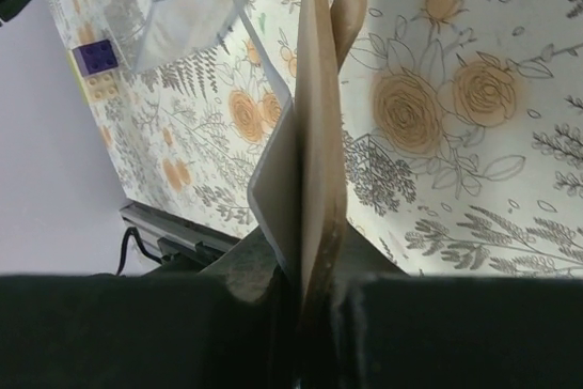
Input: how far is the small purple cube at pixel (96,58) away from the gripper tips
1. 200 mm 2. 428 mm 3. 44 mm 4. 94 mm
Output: 2
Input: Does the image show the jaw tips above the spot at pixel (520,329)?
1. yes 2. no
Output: 1
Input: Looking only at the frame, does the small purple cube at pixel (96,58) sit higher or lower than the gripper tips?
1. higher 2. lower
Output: 1
